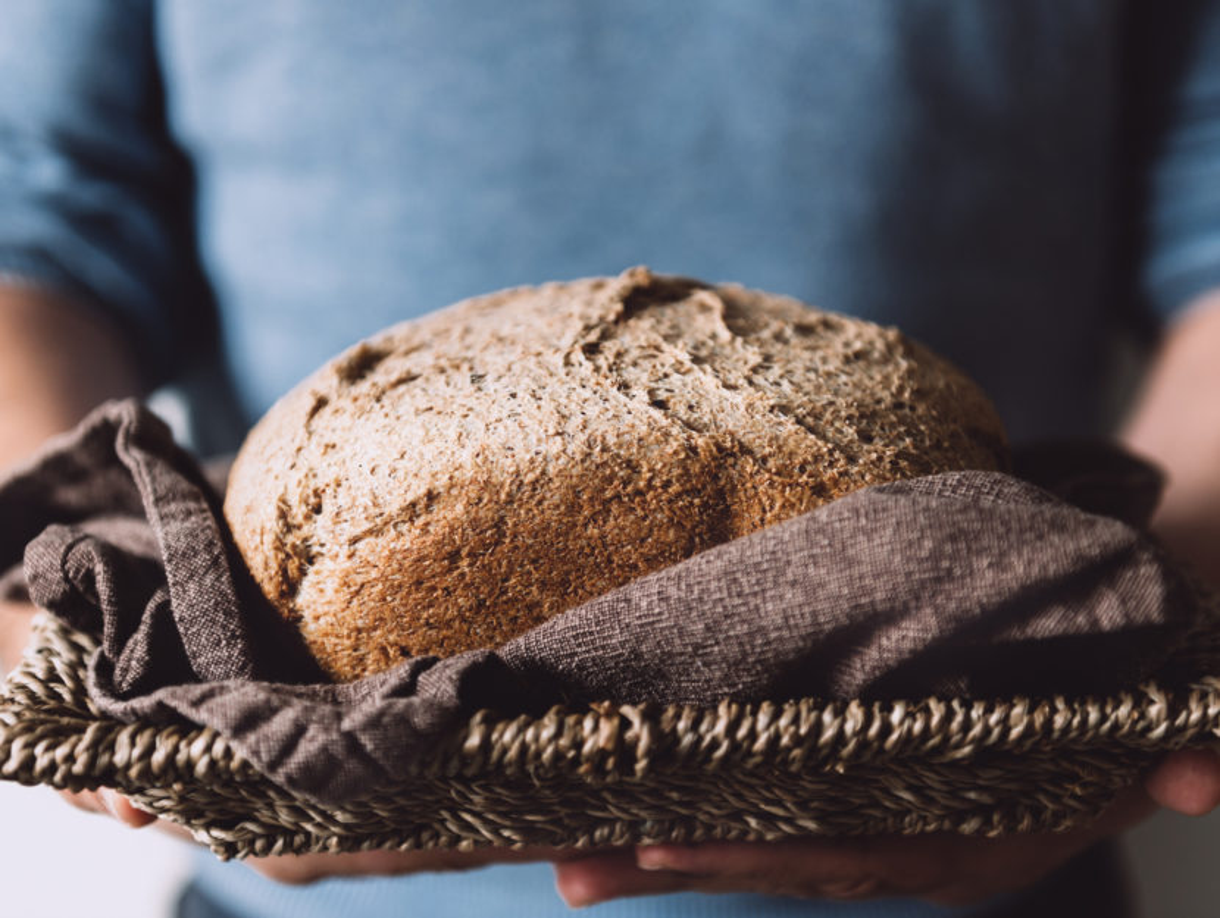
Question: How long is the loaf of bread at x=572, y=456, measured along its longest visible side?
A: 142 mm
B: 342 mm
C: 220 mm
D: 531 mm
Answer: C

